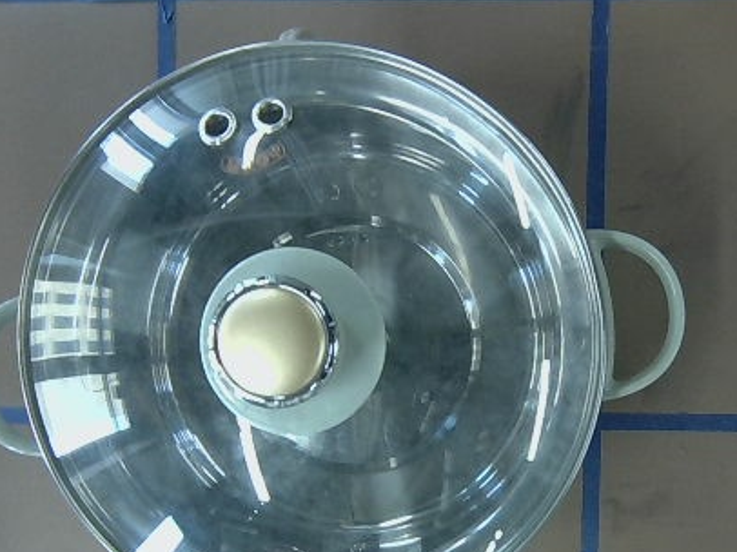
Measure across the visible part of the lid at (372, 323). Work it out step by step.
Actual span ≈ 23.7 cm
Edge pixels: (27, 397), (594, 276)
Apparent span = √((594 − 27)² + (397 − 276)²) = 580 px
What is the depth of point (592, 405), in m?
0.34
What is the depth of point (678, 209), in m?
0.47
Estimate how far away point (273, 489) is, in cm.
41.7
